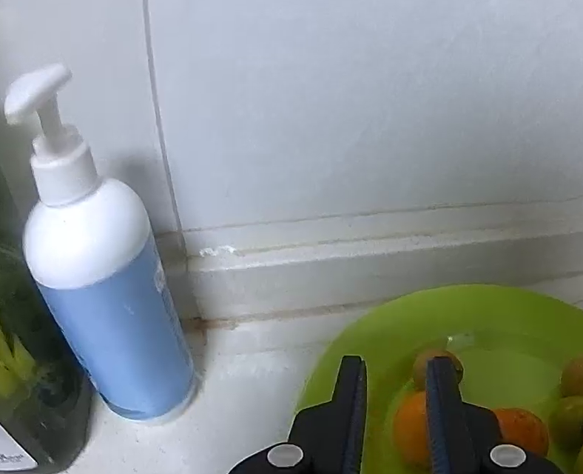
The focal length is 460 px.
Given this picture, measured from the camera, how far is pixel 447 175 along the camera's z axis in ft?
0.880

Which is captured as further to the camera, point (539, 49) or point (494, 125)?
point (494, 125)

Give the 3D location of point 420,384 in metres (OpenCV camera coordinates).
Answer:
(0.068, 0.081, 0.232)

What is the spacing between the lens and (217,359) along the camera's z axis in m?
0.276

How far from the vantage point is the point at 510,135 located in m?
0.252

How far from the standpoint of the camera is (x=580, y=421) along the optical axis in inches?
7.02

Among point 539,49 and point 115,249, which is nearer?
point 115,249

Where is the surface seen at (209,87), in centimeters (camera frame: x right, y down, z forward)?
(-4.5, -7.6, 22.5)

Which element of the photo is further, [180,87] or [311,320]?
[311,320]

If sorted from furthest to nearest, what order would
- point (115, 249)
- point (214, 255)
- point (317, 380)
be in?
point (214, 255)
point (317, 380)
point (115, 249)

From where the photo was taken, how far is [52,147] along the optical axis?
15.6cm

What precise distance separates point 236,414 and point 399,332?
107 millimetres

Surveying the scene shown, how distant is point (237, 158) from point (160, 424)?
154 mm

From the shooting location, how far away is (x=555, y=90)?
0.768 ft

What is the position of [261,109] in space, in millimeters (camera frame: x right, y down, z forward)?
(-18, -67, 234)

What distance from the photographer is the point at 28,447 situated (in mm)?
188

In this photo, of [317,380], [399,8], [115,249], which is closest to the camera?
[115,249]

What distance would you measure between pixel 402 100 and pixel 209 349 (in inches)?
7.50

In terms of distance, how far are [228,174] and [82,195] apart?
0.333ft

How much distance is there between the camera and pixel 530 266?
298mm

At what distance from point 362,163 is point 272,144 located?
0.053 m

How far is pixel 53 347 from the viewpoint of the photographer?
0.686ft

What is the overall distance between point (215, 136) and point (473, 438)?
204 mm
